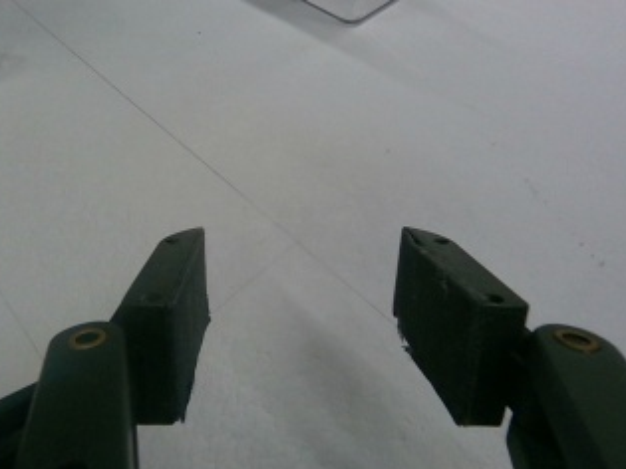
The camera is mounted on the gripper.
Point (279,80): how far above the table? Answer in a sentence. Point (279,80) is 0.0 centimeters above the table.
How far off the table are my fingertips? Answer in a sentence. The tool tip's height over the table is 4.0 centimeters.
